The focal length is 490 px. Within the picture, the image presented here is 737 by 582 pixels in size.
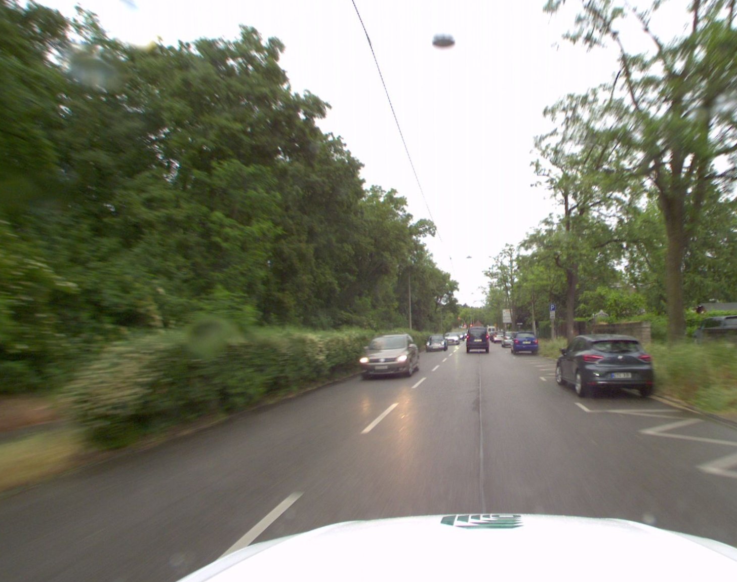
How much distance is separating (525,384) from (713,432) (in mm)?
7139

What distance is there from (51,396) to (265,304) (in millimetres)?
19201

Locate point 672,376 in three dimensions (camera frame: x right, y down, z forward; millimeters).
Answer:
(6603, 1805, 9460)

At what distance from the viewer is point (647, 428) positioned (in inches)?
260

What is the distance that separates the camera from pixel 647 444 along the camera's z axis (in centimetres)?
574

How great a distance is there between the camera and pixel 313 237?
1678 inches

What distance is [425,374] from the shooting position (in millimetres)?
17727

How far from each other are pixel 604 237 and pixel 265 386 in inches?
867

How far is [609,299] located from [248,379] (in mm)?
34191

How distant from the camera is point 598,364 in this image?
1004 centimetres

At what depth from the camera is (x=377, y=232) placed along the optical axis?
5170 centimetres

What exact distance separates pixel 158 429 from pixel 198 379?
3.40 ft

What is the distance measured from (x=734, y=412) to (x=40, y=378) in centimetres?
1698

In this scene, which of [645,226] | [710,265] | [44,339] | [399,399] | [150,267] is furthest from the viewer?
[710,265]

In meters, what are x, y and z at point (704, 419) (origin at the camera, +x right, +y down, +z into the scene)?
(6.10, 2.28, 7.73)

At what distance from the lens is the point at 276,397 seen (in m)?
13.1

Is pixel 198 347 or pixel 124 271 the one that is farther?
pixel 124 271

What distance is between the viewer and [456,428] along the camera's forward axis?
745 cm

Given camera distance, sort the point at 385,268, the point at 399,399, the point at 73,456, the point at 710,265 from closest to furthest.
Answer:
the point at 73,456 < the point at 399,399 < the point at 710,265 < the point at 385,268

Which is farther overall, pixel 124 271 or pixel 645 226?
pixel 645 226

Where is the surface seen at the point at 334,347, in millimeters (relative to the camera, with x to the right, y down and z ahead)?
(-967, 1919, 17333)

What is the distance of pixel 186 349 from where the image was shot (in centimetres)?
912

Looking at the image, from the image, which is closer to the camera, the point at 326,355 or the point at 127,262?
the point at 326,355
